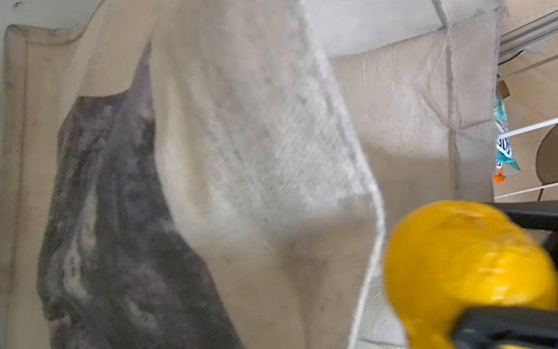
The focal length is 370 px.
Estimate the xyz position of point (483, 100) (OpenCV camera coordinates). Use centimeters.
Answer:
(13.4, -4.4, 23.1)

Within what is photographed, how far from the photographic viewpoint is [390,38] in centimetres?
23.9

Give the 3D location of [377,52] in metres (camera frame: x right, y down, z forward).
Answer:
(0.069, -0.077, 0.254)

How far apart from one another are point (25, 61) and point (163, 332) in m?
0.24

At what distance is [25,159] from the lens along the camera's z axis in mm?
276

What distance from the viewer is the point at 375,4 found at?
205 millimetres

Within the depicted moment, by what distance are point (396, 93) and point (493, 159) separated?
0.08 meters

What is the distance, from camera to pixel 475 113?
23.8cm

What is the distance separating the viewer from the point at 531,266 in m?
0.14

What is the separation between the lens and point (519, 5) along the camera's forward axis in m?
0.74

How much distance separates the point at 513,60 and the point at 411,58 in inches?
29.30

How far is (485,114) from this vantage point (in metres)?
0.23

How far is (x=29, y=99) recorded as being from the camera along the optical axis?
288 millimetres

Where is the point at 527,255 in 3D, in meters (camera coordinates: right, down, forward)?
(0.104, 0.031, 0.142)

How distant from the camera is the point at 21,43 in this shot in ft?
0.98
